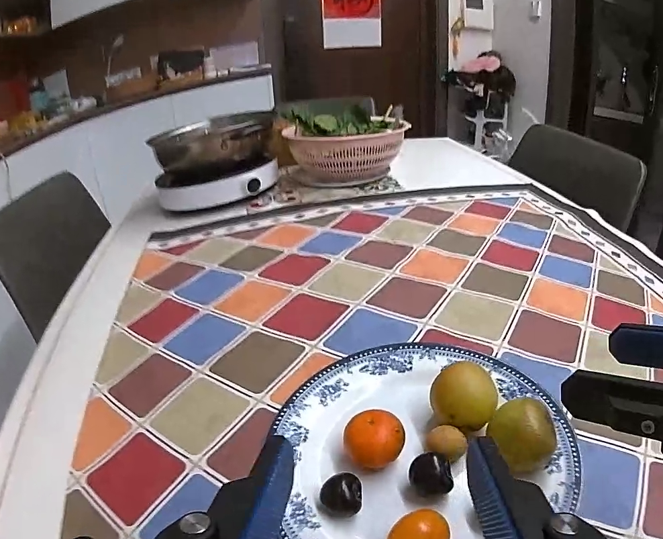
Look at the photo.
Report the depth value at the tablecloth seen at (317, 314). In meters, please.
0.415 meters

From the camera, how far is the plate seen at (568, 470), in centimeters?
21.1 centimeters

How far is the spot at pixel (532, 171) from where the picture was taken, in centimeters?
82.8 centimeters

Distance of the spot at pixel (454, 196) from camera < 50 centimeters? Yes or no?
no

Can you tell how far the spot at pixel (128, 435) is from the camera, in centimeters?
29.3 centimeters

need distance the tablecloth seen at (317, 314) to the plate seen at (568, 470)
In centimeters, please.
27.6 centimeters

